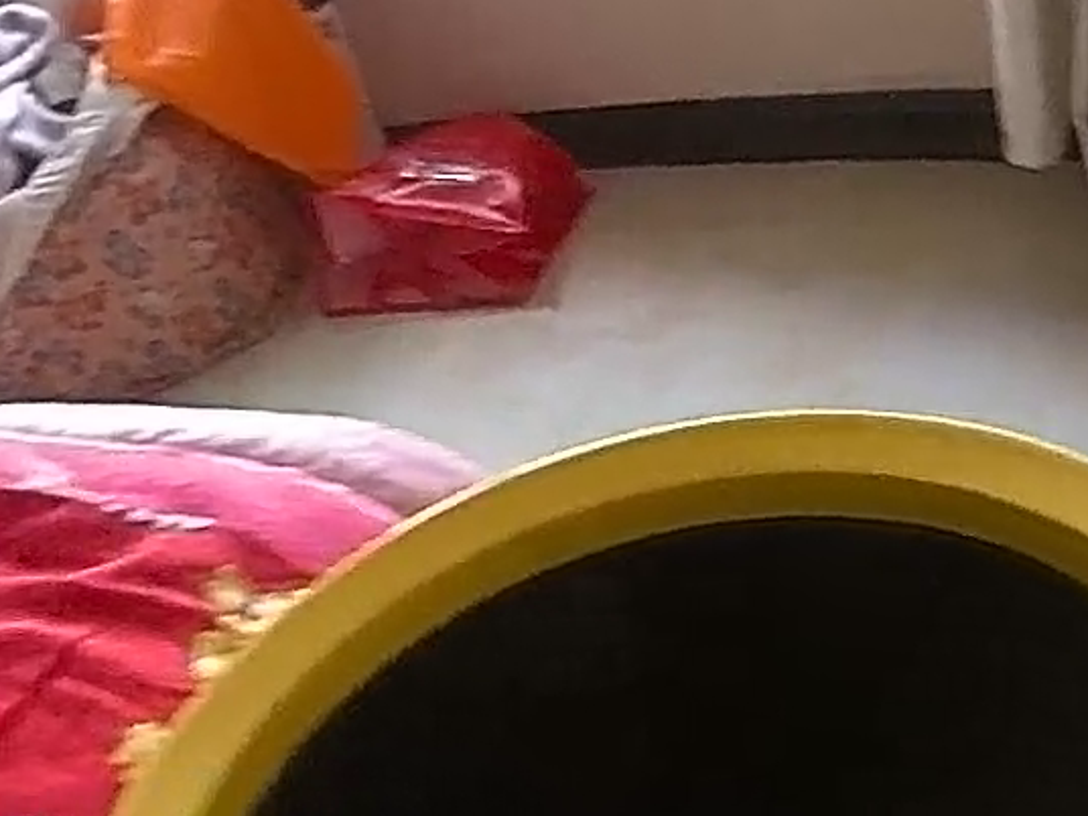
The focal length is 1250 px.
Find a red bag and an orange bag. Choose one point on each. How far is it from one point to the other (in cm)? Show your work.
Red bag: pixel (463, 216), depth ≈ 154.1 cm
Orange bag: pixel (204, 23), depth ≈ 148.2 cm
Difference in the image plane ≈ 42.7 cm
Depth difference = 154.1 - 148.2 = 5.9 cm
Total distance = √(difference in the image plane² + depth difference²) = √(42.7² + 5.9²) = 43.1 cm
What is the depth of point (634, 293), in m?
1.480
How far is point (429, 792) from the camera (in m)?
0.332
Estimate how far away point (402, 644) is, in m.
0.324
